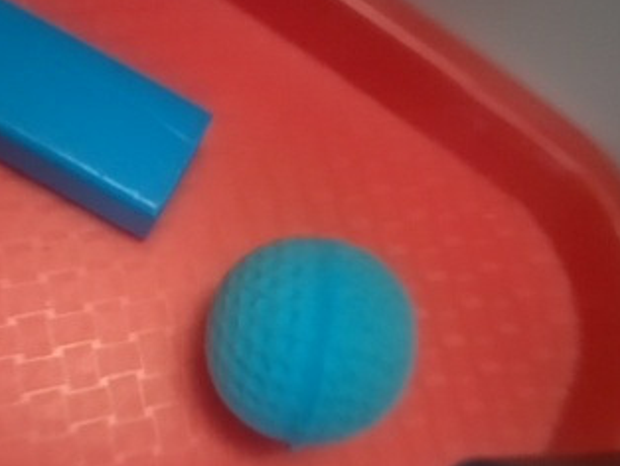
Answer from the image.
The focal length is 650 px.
Measured from the camera, the farther of the blue ball located at (310, 340) and pixel (28, 206) is pixel (28, 206).
From the viewpoint of this photo, pixel (384, 222) is 17.1 cm away.
From where the picture was taken, pixel (528, 117) is about 18.1 cm away.
The z-distance from the camera to pixel (226, 85) is 16.6 cm.
The distance from the camera to pixel (417, 6) is 17.9 cm.
The depth of pixel (593, 243) is 18.3 cm.
